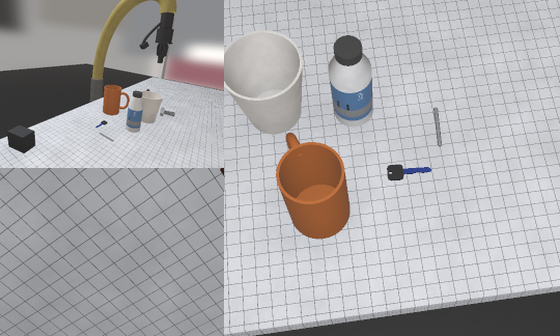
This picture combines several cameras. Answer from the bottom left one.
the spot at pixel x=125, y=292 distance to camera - 34.0 centimetres
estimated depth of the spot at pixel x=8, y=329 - 37.4 centimetres
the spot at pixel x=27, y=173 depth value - 28.4 centimetres
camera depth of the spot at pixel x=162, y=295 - 34.0 centimetres
